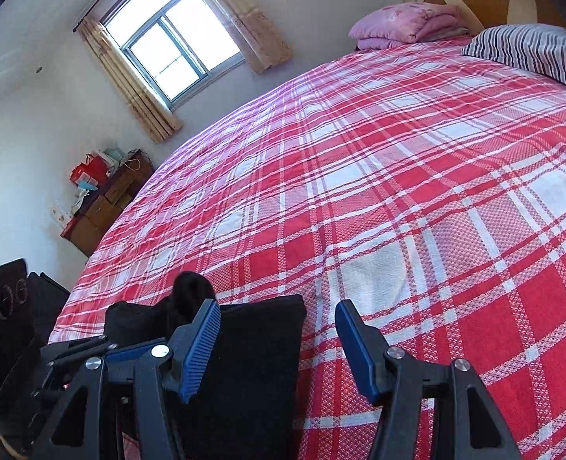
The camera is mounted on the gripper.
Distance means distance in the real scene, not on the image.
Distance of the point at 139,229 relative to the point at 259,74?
182.0 cm
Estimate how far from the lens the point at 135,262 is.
44.7 cm
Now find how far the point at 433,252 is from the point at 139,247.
55.5 cm
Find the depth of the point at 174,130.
214.5 cm
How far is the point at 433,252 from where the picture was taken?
13.1 cm
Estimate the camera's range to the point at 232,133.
80.2 cm
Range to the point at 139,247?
48.7 cm
